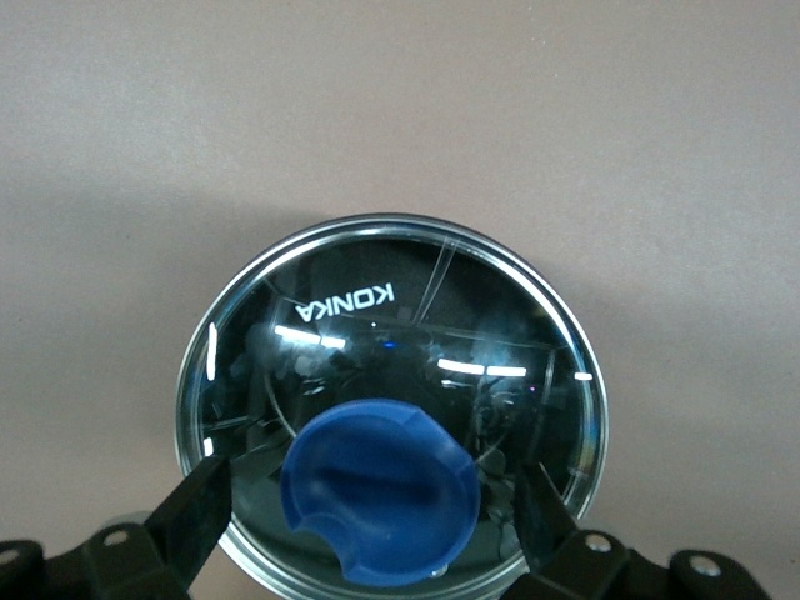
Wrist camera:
1. Edge to edge, how wide is the blue knob?
[A] 11 centimeters
[B] 6 centimeters
[C] 19 centimeters
[B] 6 centimeters
